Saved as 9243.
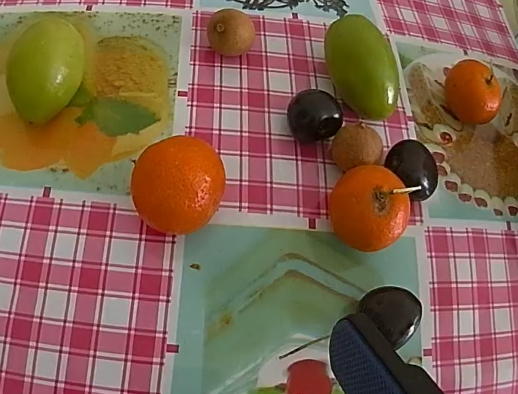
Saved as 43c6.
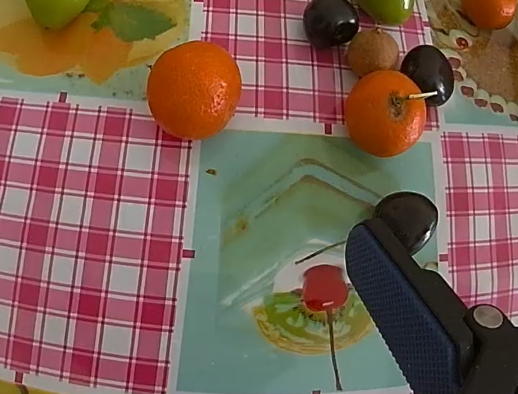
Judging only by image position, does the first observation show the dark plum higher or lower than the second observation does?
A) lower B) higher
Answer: A)
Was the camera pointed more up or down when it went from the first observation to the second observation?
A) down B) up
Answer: A)
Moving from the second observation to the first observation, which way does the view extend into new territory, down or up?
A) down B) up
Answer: B)
